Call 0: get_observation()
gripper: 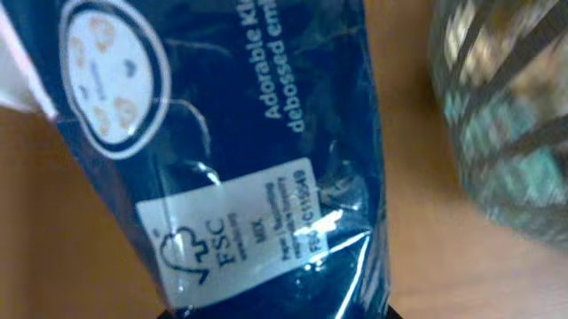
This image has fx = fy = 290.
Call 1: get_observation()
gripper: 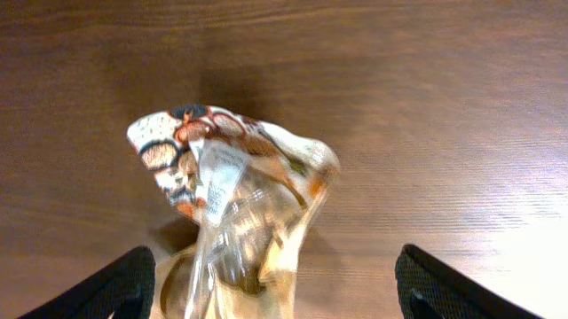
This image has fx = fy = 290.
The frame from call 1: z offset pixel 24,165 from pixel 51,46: 1.4 inches
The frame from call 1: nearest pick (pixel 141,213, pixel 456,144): pixel 456,144
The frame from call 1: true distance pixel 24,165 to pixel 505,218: 14.1 inches
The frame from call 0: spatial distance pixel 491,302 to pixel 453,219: 3.4 inches
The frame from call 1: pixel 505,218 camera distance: 7.3 inches
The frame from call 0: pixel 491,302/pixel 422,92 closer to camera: pixel 491,302
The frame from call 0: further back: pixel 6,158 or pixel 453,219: pixel 6,158
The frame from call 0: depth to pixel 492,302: 11.4 inches
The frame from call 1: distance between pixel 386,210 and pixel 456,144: 2.4 inches
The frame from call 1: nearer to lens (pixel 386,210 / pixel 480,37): pixel 480,37
